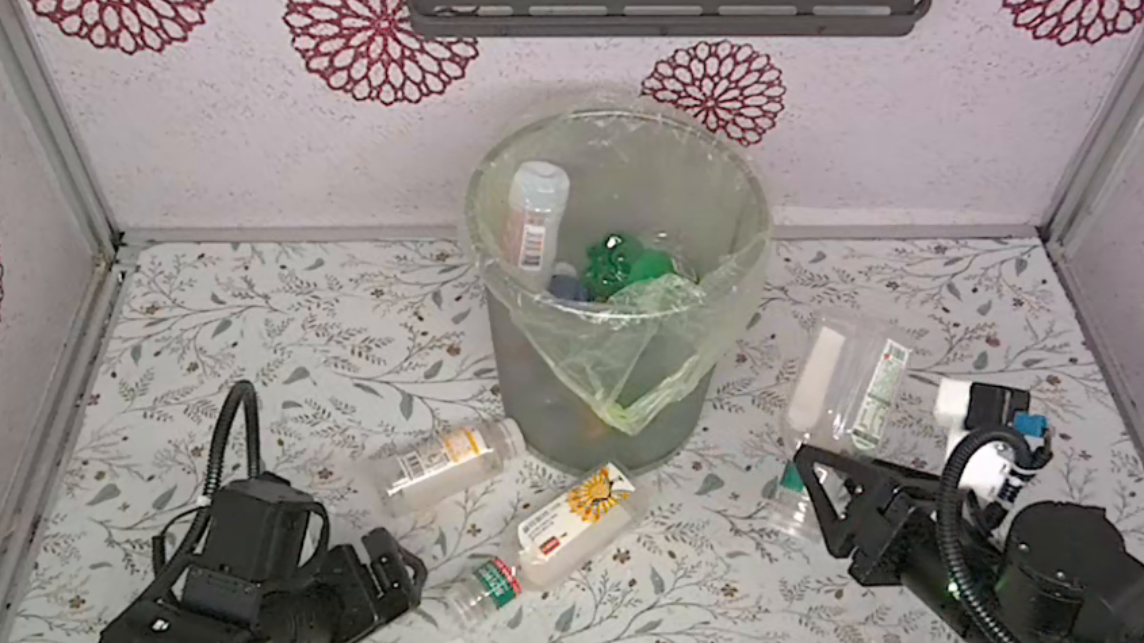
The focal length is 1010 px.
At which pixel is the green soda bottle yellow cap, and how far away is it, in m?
(612, 261), 0.889 m
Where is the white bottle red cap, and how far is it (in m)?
(536, 205), 0.917 m
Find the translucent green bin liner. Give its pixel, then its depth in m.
(622, 238), 0.900 m
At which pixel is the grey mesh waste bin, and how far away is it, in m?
(618, 249), 0.897 m
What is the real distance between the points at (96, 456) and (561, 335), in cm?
53.8
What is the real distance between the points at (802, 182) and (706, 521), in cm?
47.3
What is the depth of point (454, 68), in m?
1.11
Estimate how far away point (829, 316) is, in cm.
117.6
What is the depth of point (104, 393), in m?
1.09
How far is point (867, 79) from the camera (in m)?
1.12
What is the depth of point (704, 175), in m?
0.93
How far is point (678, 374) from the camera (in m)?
0.87
